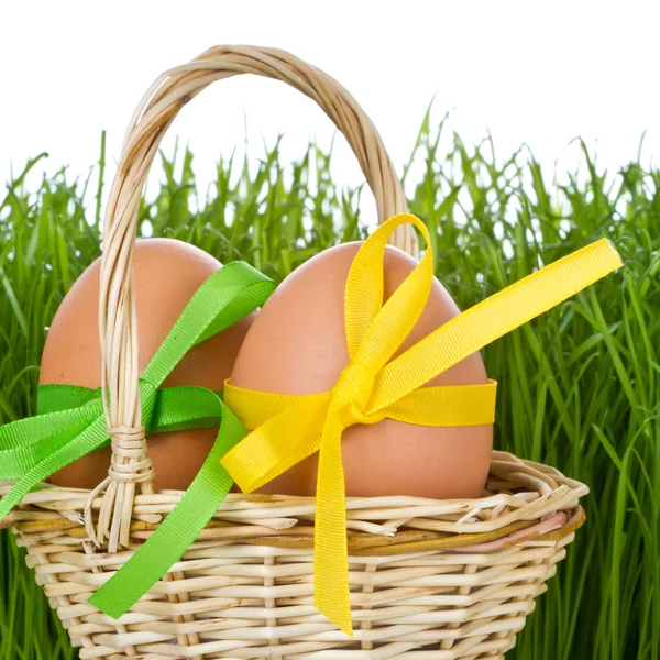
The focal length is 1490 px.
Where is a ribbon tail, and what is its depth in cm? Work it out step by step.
Position in the image: (174, 527)
Edge pixels: (110, 615), (244, 428)
Size in the image = √((244 − 110)² + (615 − 428)²) = 230 px
Actual size ≈ 3.6 cm
Depth = focal length × actual size ÷ size in the image = 1490 × 3.6 ÷ 230 = 23.3 cm
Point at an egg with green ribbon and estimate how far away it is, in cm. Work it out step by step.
Position in the image: (154, 325)
Edge pixels: (92, 487), (158, 239)
Size in the image = √((158 − 92)² + (487 − 239)²) = 257 px
Actual size ≈ 4.7 cm
Depth = focal length × actual size ÷ size in the image = 1490 × 4.7 ÷ 257 = 27.2 cm
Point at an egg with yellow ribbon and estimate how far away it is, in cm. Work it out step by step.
Position in the image: (319, 362)
Edge pixels: (279, 285), (462, 496)
Size in the image = √((462 − 279)² + (496 − 285)²) = 279 px
Actual size ≈ 4.7 cm
Depth = focal length × actual size ÷ size in the image = 1490 × 4.7 ÷ 279 = 25.1 cm
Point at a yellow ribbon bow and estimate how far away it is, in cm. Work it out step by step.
Position in the image: (387, 385)
Edge pixels: (245, 491), (605, 240)
Size in the image = √((605 − 245)² + (491 − 240)²) = 439 px
Actual size ≈ 7.2 cm
Depth = focal length × actual size ÷ size in the image = 1490 × 7.2 ÷ 439 = 24.4 cm
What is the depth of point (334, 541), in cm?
22.8
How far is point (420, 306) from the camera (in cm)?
24.8
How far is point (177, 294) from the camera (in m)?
0.272
